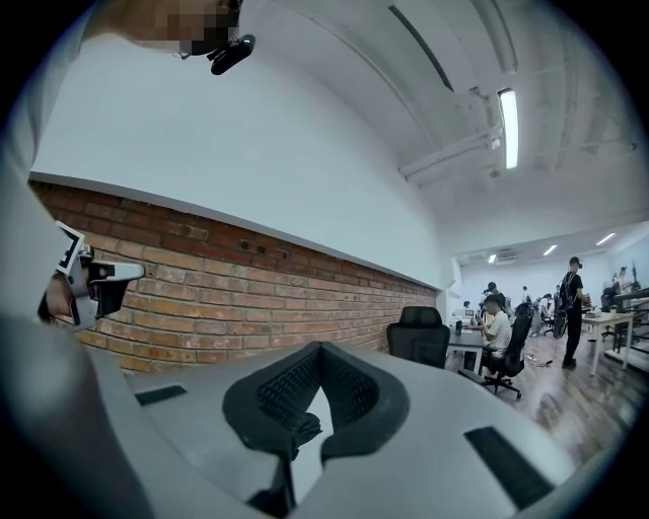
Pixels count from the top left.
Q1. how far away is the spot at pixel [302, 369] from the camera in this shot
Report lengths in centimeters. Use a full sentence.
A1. Relative to the camera, the spot at pixel [302, 369] sits at a depth of 8.8 centimeters.

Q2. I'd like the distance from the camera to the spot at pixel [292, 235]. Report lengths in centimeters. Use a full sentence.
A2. The camera is separated from the spot at pixel [292, 235] by 61.2 centimeters.

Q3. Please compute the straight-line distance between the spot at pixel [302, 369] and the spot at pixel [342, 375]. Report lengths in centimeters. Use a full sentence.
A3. A string stretched from the spot at pixel [302, 369] to the spot at pixel [342, 375] would measure 2.6 centimeters.

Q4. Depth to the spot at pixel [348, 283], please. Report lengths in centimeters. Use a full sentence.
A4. The spot at pixel [348, 283] lies at roughly 96.4 centimeters from the camera.

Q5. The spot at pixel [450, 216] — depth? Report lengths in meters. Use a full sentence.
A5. The camera is separated from the spot at pixel [450, 216] by 2.399 meters.

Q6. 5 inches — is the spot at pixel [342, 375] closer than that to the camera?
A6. yes

